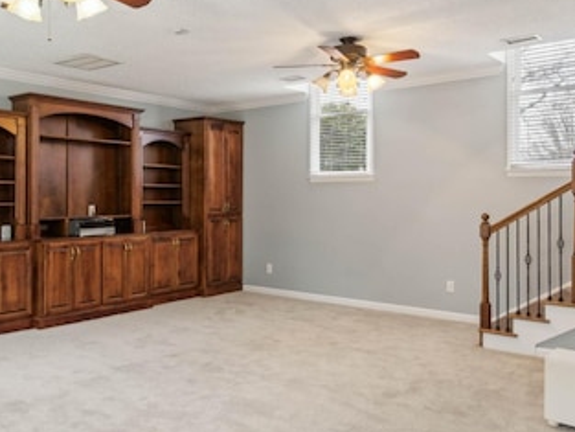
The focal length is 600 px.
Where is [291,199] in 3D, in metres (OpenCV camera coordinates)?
(0.04, -0.22, 7.70)

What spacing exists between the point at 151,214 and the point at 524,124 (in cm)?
467

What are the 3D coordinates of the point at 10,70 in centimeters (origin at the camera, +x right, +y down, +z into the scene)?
(-286, -150, 600)

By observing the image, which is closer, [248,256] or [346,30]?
[346,30]

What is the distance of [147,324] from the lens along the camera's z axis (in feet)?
19.9

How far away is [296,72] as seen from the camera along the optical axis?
615 centimetres

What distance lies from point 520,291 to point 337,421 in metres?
3.20

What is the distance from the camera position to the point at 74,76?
634cm

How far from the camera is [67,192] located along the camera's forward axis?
6.65 m

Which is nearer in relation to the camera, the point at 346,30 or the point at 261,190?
the point at 346,30

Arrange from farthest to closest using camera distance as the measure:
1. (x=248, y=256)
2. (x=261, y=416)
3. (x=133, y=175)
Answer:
(x=248, y=256) > (x=133, y=175) > (x=261, y=416)

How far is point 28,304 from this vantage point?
5.84 meters

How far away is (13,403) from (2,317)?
2.14m

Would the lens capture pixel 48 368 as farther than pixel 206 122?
No

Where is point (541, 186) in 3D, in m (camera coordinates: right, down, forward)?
(2.39, -0.28, 5.74)

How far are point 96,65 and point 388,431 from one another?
438 centimetres

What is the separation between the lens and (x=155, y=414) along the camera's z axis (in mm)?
3584

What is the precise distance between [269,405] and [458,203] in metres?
3.41

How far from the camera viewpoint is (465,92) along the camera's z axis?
6.17 metres

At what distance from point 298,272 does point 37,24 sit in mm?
4381

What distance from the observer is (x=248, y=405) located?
3.76m

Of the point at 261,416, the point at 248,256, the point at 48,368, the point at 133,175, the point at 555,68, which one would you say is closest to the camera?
the point at 261,416

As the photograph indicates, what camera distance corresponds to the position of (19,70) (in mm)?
6038
